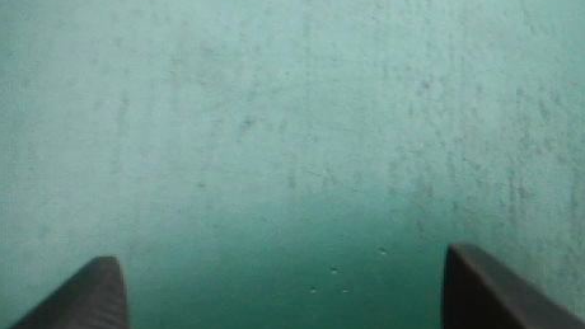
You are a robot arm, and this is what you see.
Robot, is the smooth teal-green cover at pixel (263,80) under 40 centimetres from your finger tips? Yes.
